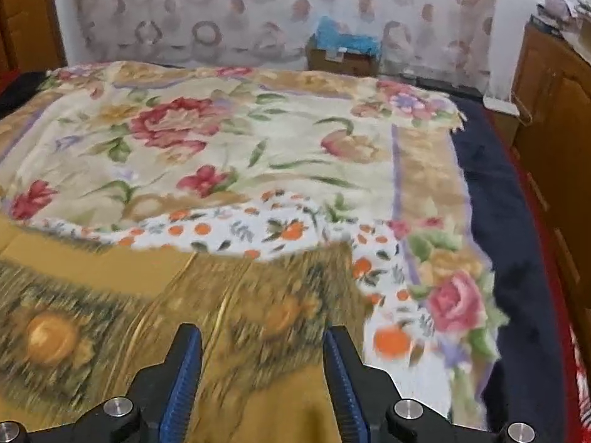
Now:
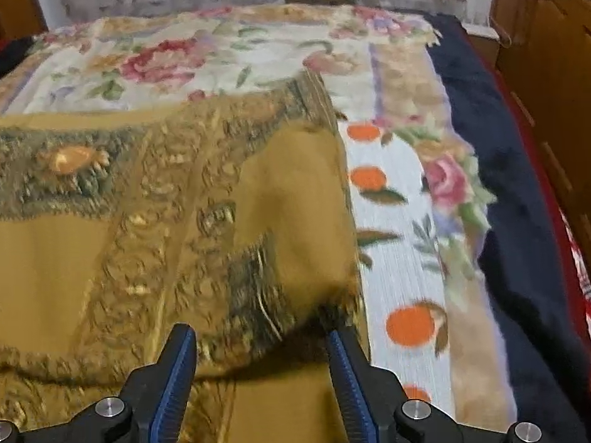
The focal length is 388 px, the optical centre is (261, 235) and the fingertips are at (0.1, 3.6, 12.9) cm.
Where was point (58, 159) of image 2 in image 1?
[34, 336]
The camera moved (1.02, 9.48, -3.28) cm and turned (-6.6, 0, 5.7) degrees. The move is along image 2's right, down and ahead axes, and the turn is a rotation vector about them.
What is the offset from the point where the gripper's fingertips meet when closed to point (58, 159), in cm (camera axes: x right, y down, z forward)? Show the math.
Same point in image 1: (34, 336)
Lens distortion: too large to triangulate
Depth ≈ 22.8 cm
Right of the camera ≈ -13.4 cm
Down from the camera ≈ -5.1 cm
From the fingertips = (right, down, depth) - fingertips = (-13.4, -5.1, 22.8) - (0.1, 3.6, 12.9) = (-13.5, -8.7, 9.9) cm
Would closing now pinch that exact spot? no
